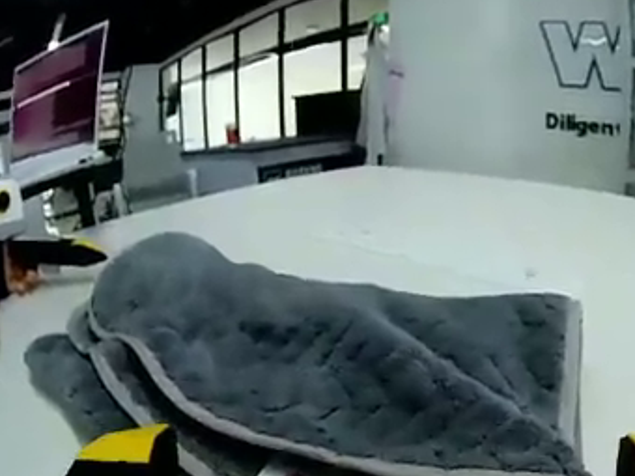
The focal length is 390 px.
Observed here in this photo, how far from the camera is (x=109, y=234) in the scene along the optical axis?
0.603 meters

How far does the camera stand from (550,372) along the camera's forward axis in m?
0.147

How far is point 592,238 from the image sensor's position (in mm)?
420

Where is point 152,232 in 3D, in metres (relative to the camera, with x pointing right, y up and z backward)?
(-0.263, 0.011, -0.583)

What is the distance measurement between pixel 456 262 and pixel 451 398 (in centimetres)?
26.8

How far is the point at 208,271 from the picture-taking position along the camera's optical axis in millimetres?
255

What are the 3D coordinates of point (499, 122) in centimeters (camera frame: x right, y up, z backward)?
(118.8, 79.7, -234.7)

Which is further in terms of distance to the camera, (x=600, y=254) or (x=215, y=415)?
(x=600, y=254)

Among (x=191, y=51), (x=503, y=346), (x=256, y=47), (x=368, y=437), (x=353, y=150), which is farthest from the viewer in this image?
(x=191, y=51)

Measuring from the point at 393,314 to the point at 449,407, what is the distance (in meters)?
0.101

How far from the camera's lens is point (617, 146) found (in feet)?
6.106

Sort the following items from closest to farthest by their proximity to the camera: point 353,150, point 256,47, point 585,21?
1. point 585,21
2. point 353,150
3. point 256,47

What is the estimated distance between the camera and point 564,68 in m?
1.987

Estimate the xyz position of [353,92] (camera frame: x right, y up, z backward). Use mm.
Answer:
(323, 1452, -3718)

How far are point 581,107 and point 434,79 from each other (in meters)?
1.041

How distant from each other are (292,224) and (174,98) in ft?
21.673

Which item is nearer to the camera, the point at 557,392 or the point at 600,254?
the point at 557,392

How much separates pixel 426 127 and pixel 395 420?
2768 mm

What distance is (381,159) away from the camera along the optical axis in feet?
8.907

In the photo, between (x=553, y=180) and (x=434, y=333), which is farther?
(x=553, y=180)

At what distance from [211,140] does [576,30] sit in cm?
528.7

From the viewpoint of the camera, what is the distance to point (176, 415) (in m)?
0.161

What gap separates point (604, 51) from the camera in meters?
1.760
